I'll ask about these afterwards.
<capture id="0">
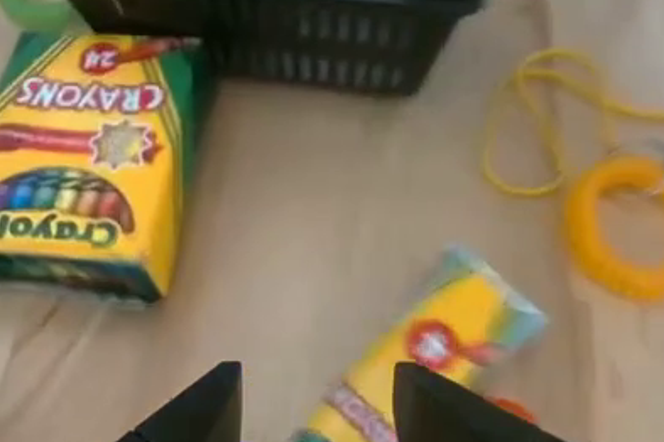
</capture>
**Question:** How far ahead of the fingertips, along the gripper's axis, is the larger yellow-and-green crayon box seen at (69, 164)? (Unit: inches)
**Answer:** 3.6in

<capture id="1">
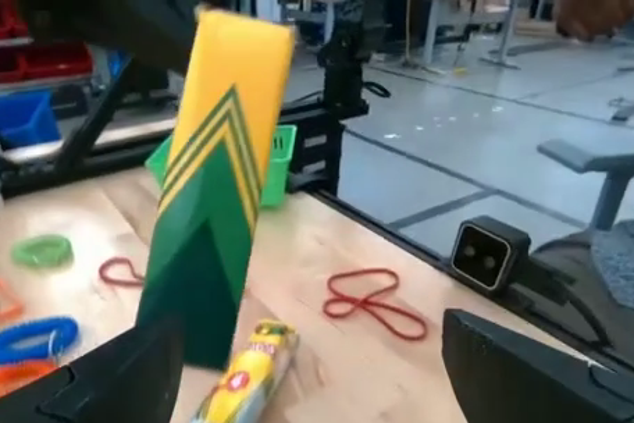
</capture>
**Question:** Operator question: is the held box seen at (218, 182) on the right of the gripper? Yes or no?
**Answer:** no

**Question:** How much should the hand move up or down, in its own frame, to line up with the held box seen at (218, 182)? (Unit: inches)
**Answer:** 1.3in up

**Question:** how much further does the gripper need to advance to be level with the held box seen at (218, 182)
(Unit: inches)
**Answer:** 0.5in

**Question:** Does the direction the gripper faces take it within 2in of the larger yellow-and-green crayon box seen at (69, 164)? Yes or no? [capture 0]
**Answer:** no

